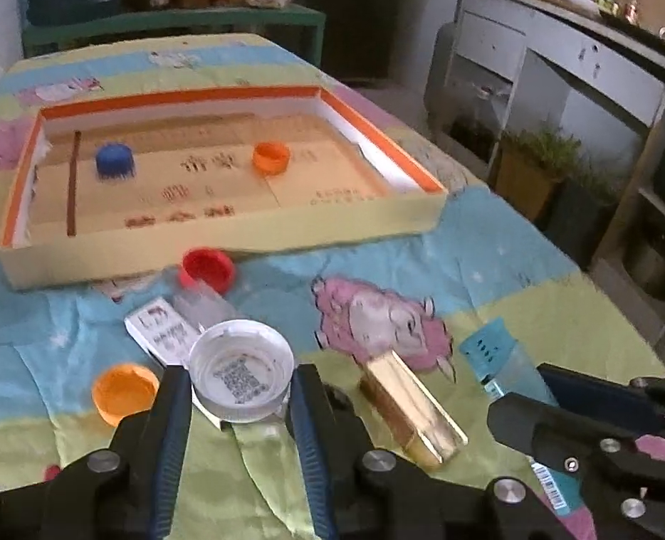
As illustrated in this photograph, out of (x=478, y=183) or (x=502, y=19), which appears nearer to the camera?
(x=478, y=183)

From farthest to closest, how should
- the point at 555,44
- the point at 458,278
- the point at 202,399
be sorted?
the point at 555,44, the point at 458,278, the point at 202,399

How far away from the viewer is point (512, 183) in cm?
138.9

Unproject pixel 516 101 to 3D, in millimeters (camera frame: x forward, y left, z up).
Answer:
(1307, -644, 550)

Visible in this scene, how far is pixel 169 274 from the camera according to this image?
23.5 cm

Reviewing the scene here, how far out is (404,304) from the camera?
0.26 metres

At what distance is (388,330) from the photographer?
242mm

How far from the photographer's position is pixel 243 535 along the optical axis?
145 millimetres

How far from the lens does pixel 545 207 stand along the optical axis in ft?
4.30

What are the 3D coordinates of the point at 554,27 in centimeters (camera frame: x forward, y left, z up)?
(104.6, -71.1, 70.3)

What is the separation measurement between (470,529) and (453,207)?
32.0 centimetres

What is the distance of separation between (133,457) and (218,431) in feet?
0.35

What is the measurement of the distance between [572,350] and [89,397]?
0.940ft

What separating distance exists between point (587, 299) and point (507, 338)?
200 mm

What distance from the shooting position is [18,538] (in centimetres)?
5.3

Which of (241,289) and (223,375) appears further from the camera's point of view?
(241,289)

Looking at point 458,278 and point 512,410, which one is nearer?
point 512,410

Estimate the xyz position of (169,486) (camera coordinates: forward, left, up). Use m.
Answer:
(0.077, 0.032, -0.045)

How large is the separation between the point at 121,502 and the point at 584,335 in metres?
0.30

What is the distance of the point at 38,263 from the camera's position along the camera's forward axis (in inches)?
7.79

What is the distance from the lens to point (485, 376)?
152 millimetres

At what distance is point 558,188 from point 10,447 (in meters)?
1.45

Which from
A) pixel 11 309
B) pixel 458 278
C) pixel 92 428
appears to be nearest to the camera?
pixel 92 428
